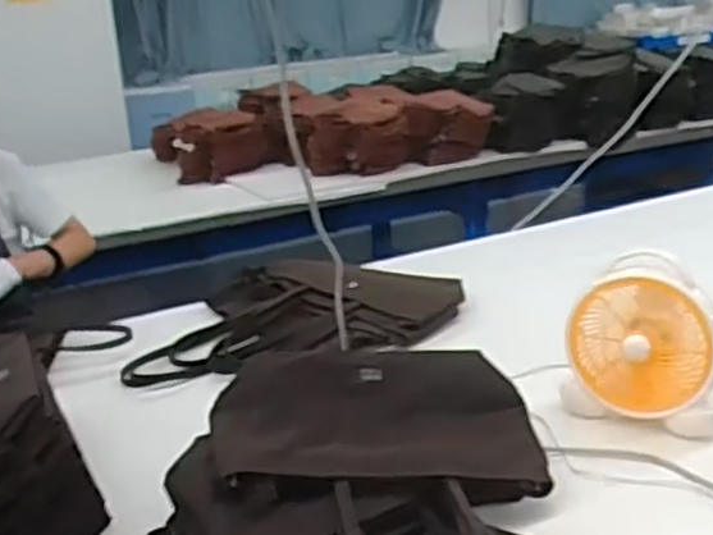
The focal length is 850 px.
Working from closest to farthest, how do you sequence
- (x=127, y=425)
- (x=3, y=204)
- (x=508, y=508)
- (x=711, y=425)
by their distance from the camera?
(x=508, y=508), (x=711, y=425), (x=127, y=425), (x=3, y=204)

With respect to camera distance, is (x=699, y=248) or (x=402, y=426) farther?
(x=699, y=248)

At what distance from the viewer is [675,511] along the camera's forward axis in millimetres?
1099

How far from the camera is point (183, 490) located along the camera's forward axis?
1.071 m

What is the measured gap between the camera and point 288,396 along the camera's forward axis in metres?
1.142

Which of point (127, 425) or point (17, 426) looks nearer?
point (17, 426)

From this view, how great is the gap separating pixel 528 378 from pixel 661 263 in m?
0.295

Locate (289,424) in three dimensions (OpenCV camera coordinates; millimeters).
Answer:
(-86, 203, 1099)

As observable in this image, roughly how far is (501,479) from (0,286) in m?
1.544

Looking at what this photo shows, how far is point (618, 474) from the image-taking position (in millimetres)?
1189

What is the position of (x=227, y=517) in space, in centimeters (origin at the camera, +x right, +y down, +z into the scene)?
(-15.3, 29.6, 100.0)

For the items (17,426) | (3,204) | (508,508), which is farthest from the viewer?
(3,204)

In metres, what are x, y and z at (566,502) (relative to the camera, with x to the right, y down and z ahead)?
(0.276, 0.309, 1.129)

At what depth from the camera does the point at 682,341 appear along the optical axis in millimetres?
1284

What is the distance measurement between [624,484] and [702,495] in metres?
0.096

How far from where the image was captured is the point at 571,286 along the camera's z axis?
206.5 centimetres

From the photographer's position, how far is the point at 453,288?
1.896m

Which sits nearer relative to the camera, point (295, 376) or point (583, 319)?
point (295, 376)

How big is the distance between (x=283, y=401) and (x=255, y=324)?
2.389 feet

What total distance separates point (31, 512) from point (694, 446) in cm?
91.8

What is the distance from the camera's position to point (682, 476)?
1.183 metres

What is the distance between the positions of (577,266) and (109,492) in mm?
1411

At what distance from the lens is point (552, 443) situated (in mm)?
1294
